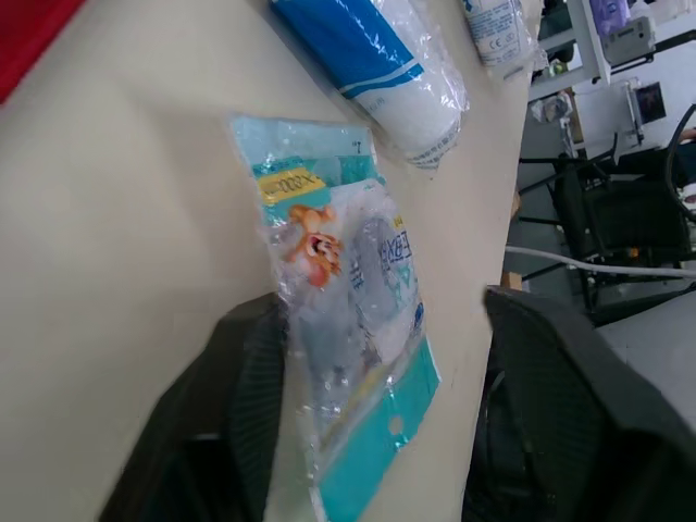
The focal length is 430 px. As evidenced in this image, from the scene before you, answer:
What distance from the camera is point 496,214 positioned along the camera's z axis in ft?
0.846

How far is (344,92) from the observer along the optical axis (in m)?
0.149

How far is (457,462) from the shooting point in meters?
0.179

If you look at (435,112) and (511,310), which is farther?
(435,112)

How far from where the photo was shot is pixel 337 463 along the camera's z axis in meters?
0.106

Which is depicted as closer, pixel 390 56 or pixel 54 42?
pixel 54 42

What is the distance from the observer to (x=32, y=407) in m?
0.068

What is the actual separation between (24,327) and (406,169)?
0.457ft

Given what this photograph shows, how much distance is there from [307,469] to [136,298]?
2.21 inches

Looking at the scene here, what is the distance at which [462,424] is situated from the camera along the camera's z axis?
188 millimetres

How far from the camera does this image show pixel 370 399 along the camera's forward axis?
0.407 ft

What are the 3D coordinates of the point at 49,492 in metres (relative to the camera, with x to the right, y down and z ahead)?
(-0.048, 0.037, 0.069)

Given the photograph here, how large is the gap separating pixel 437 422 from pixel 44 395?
0.445 feet

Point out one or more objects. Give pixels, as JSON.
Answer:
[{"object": "clear packet", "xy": [349, 284]}]

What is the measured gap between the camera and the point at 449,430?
0.578ft

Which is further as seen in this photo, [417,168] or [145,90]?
[417,168]

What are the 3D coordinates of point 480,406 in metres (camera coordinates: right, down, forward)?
(0.063, 0.069, 0.207)

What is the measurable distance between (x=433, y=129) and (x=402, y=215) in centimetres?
3.3
